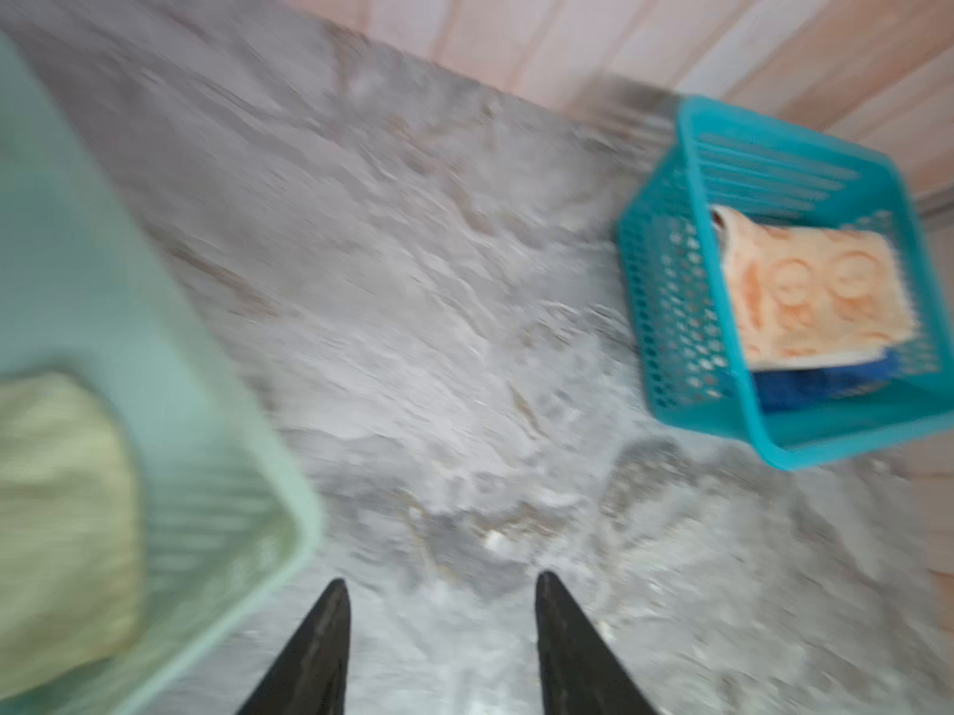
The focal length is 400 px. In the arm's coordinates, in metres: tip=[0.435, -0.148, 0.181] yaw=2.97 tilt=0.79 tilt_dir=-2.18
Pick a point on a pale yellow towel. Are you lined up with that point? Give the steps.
Pale yellow towel: pixel (5, 507)
Going straight down, the gripper lands at: (327, 520)
Gap right in the picture ≈ -0.141 m
Gap up in the picture ≈ 0.015 m
Picture right, in the arm's axes = (cos(yaw), sin(yaw)) = (cos(2.97), sin(2.97)) = (-0.985, 0.171)
Picture up, in the arm's axes = (-sin(yaw), cos(yaw)) = (-0.171, -0.985)
Move = gap right × picture right + gap up × picture up = -0.141 × (-0.985, 0.171) + 0.015 × (-0.171, -0.985) = (0.136, -0.039) m
Target = tip + move = (0.435, -0.148) + (0.136, -0.039) = (0.571, -0.187) m
Distance to move = √(0.136² + (-0.039)²) = 0.141 m
Lined up (within 0.02 m)? 0.141 ≥ 0.02, so no
